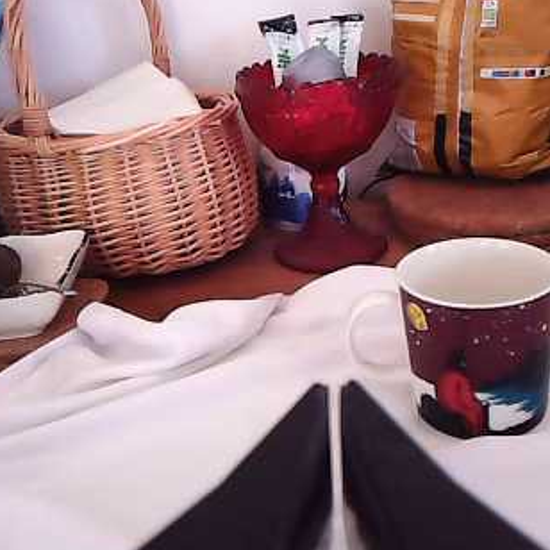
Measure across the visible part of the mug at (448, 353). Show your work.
Actual size ≈ 10.2 cm
Edge pixels: (439, 429), (462, 239)
Size in the image = √((462 − 439)² + (429 − 239)²) = 191 px
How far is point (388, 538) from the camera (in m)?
0.084
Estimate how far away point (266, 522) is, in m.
0.087
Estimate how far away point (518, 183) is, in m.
0.676
